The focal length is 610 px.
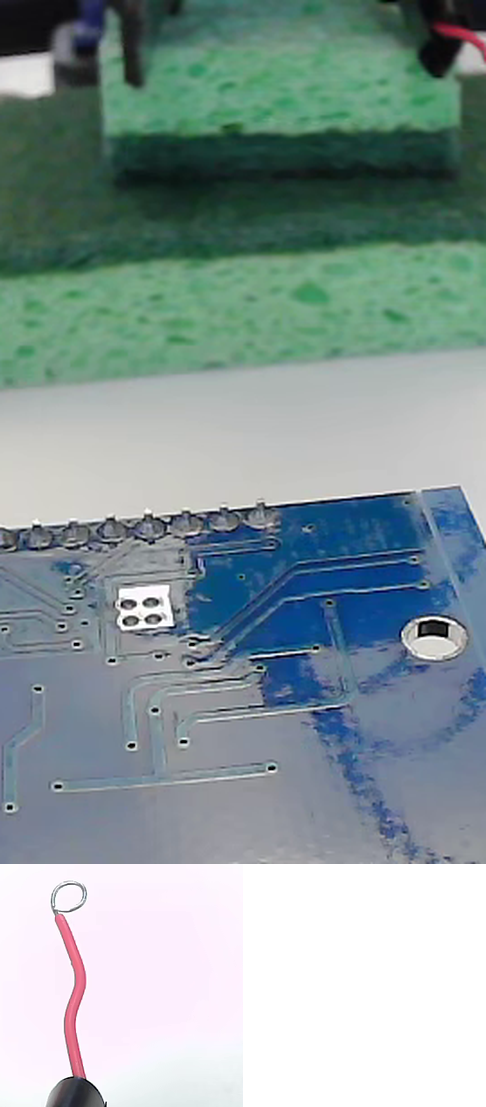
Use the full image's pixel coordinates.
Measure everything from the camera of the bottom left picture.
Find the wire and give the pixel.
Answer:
[72,1001]

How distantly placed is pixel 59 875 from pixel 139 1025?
7.2cm

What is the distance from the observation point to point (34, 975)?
221 mm

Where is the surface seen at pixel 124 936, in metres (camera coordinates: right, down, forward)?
(0.001, -0.018, 0.224)

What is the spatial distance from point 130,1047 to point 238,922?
63 millimetres

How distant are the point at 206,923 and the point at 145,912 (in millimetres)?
23

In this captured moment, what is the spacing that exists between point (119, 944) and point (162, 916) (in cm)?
1.9

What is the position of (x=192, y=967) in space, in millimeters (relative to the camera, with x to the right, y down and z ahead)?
(25, -6, 216)

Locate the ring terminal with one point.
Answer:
(69, 895)

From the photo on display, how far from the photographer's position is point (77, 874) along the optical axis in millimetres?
238

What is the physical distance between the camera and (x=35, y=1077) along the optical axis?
205 millimetres

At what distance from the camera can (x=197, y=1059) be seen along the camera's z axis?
0.202 m

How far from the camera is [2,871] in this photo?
0.795ft

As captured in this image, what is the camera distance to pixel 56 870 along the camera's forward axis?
240mm

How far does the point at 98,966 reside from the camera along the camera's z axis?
0.722ft

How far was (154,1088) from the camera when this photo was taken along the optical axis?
20.0 cm
